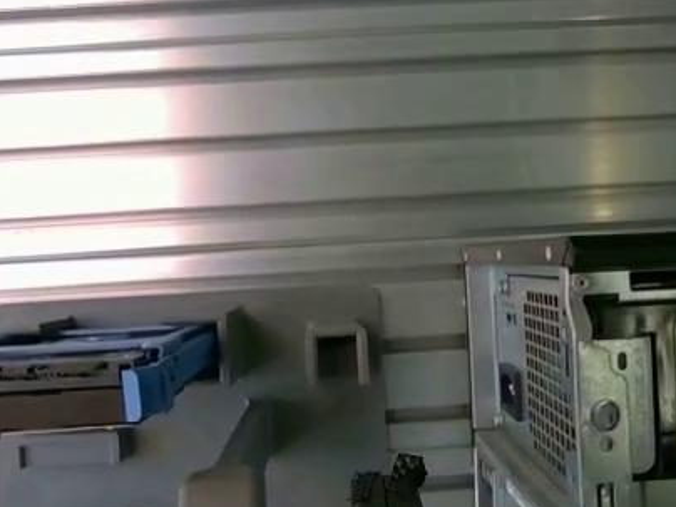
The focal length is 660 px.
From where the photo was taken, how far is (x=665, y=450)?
0.682 feet

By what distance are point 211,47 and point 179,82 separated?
27 millimetres

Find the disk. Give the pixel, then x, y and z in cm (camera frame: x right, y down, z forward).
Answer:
(29, 394), at (-10.2, 4.6, 21.9)

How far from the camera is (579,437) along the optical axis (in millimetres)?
205

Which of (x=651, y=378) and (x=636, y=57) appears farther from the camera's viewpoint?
(x=636, y=57)

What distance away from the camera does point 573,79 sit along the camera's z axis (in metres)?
0.378

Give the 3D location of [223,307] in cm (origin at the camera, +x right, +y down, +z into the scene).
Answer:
(-6.3, 3.0, 36.9)

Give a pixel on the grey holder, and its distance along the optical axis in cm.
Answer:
(112,504), 36.3 cm

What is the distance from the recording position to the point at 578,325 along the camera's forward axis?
20.7cm

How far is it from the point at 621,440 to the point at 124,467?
265 mm

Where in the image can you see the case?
(529,337)

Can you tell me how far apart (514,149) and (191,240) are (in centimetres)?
19.1

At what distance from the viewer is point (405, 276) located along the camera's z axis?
0.376 metres

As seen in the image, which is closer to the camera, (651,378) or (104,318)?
(651,378)

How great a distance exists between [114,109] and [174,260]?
0.092m

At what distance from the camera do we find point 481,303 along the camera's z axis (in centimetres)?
36.5

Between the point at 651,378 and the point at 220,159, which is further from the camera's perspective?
the point at 220,159

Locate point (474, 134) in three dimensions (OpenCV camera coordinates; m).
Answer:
(0.078, -0.068, 0.377)

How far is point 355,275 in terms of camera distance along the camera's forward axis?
1.234 feet

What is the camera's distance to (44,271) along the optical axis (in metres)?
0.374
